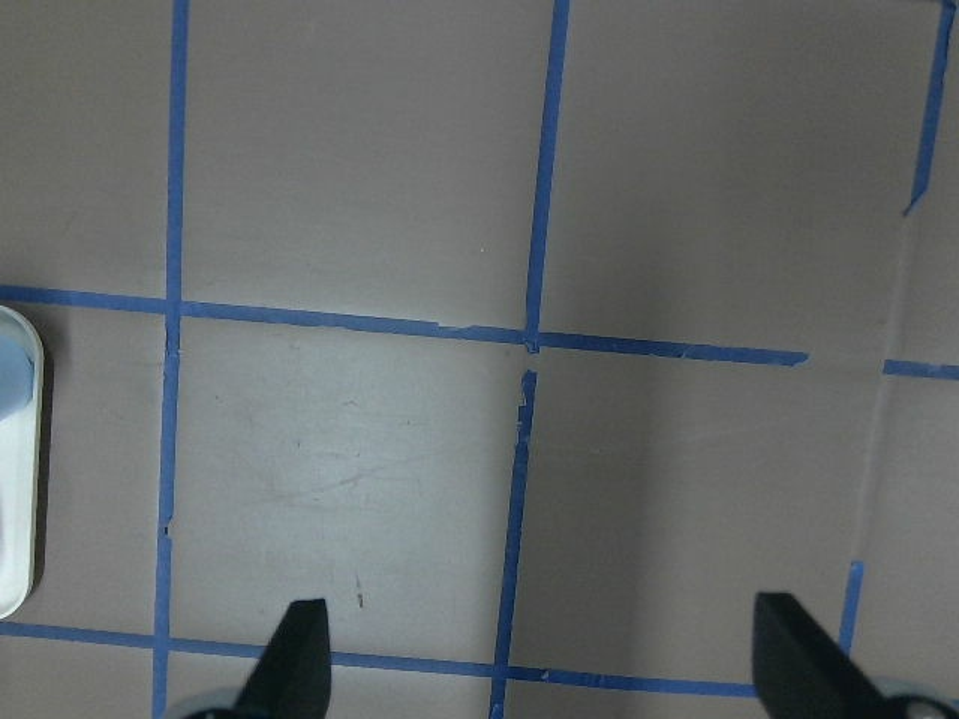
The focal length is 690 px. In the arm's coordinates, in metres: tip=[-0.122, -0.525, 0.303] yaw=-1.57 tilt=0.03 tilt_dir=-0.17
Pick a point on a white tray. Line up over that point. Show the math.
White tray: pixel (21, 426)
Where the gripper would land: (503, 410)
Gap right in the image ≈ -0.322 m
Gap up in the image ≈ -0.003 m
Image right, in the arm's axes = (cos(yaw), sin(yaw)) = (cos(-1.57), sin(-1.57)) = (0.001, -1.000)
Image up, in the arm's axes = (-sin(yaw), cos(yaw)) = (1.000, 0.001)
Move = gap right × image right + gap up × image up = -0.322 × (0.001, -1.000) + (-0.003) × (1.000, 0.001) = (-0.003, 0.322) m
Goal = tip + move = (-0.122, -0.525) + (-0.003, 0.322) = (-0.125, -0.203) m
Distance to move = √((-0.003)² + 0.322²) = 0.322 m
Already lined up (within 0.02 m)? 0.322 ≥ 0.02, so no
